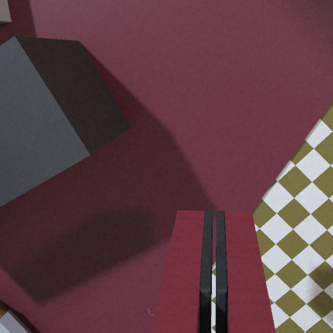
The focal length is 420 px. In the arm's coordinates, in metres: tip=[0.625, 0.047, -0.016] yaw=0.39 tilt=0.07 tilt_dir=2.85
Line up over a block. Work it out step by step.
Block: at (27, 120)
Going straight down, the gripper lands at: (223, 177)
Gap right in the image ≈ -0.057 m
Gap up in the image ≈ 0.031 m
Image right, in the arm's axes = (cos(yaw), sin(yaw)) = (cos(0.39), sin(0.39)) = (0.925, 0.380)
Image up, in the arm's axes = (-sin(yaw), cos(yaw)) = (-0.380, 0.925)
Move = gap right × image right + gap up × image up = -0.057 × (0.925, 0.380) + 0.031 × (-0.380, 0.925) = (-0.065, 0.007) m
Target = tip + move = (0.625, 0.047) + (-0.065, 0.007) = (0.560, 0.054) m
Distance to move = √((-0.065)² + 0.007²) = 0.065 m
Lined up before moving (within 0.02 m)? 0.065 ≥ 0.02, so no
